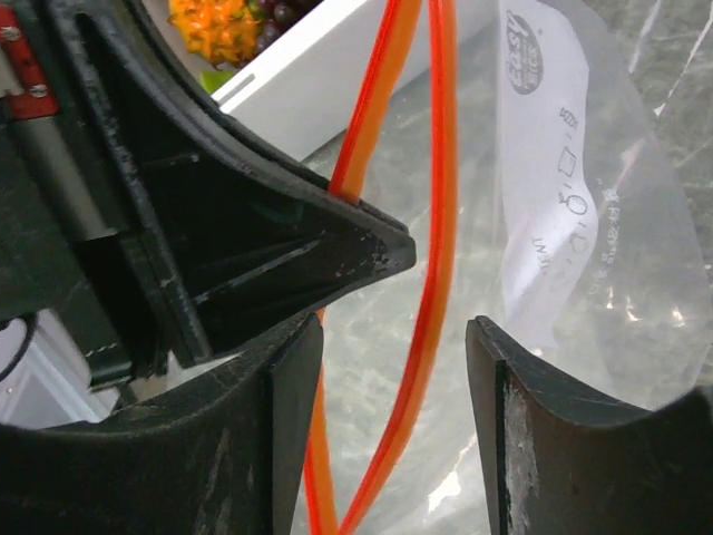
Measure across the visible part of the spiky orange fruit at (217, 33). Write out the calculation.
True span ≈ 7.4 cm
Endpoints: (181, 33), (259, 33)
Apparent span = 259 - 181 = 78 px
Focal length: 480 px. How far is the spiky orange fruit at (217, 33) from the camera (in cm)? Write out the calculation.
Depth = focal length * true span / apparent span = 480 * 7.4 / 78 = 45.5 cm
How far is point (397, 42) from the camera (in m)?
0.142
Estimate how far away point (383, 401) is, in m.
0.407
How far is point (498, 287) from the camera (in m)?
0.382
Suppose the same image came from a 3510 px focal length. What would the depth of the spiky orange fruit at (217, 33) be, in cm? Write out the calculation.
Depth = focal length * true span / apparent span = 3510 * 7.4 / 78 = 333.0 cm
